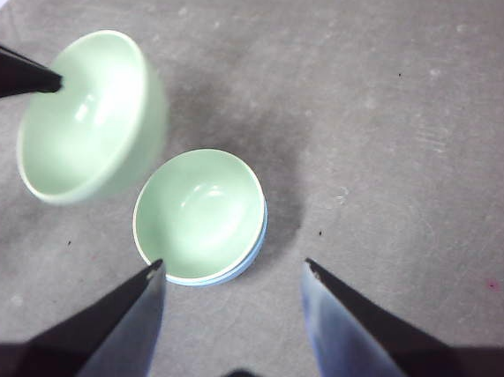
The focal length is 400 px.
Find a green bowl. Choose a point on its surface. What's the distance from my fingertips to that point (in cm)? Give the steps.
Where the fingertips would meet: at (234, 269), depth ≈ 13.4 cm
Green bowl: at (91, 136), depth ≈ 41.2 cm
Ahead = object depth - fingertip depth = 41.2 - 13.4 = 27.8 cm
Right of the fingertips ≈ -14.8 cm
Down from the fingertips ≈ -8.3 cm
Total distance = √(ahead² + right² + down²) = √(27.8² + (-14.8)² + (-8.3)²) = 32.6 cm
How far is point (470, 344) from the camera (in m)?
0.340
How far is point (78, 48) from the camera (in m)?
0.373
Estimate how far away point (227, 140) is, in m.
0.510
